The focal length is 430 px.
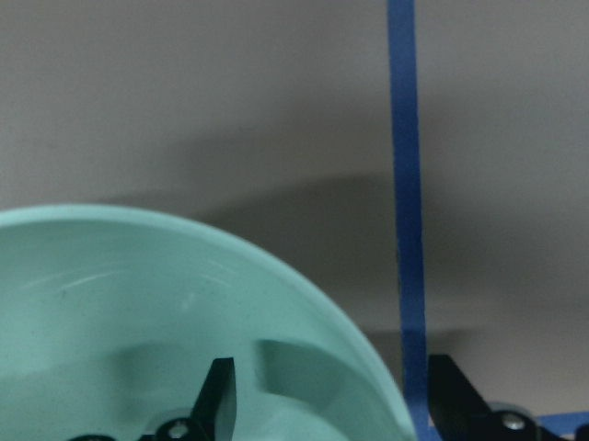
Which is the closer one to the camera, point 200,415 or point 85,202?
point 200,415

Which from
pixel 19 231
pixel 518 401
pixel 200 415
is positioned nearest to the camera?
pixel 200 415

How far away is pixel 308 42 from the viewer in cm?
15.3

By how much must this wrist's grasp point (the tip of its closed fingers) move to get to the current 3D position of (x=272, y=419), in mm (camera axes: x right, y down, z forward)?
(-22, 18, 2)

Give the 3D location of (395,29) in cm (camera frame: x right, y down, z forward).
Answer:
(3.5, -6.9, 15.3)

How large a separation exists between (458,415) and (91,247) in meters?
0.133

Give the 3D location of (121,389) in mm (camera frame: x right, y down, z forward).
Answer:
(-66, 63, 160)

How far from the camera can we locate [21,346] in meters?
0.154

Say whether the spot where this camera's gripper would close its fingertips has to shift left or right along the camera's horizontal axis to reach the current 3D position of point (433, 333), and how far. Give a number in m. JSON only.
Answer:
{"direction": "right", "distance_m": 0.041}

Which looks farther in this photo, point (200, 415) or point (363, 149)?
point (363, 149)

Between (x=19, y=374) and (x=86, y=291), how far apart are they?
0.125ft

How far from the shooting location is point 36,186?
0.156 meters

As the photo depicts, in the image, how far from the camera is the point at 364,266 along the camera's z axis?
0.538ft

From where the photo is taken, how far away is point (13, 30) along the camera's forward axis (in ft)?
0.488

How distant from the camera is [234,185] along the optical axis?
0.520 ft

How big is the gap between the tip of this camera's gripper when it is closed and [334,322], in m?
0.020

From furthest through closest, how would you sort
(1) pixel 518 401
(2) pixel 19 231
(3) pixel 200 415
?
(1) pixel 518 401 > (2) pixel 19 231 > (3) pixel 200 415

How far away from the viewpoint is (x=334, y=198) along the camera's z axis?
0.160m

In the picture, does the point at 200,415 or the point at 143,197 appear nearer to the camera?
the point at 200,415

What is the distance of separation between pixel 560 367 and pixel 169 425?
0.153 metres

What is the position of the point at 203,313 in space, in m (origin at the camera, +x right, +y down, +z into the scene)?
(-0.034, 0.034, 0.158)

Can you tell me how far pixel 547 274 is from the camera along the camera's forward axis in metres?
0.167

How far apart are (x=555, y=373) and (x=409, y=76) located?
13.2cm

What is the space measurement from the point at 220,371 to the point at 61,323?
64 millimetres

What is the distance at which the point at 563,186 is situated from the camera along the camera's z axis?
163 millimetres

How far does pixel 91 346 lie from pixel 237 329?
5.4cm
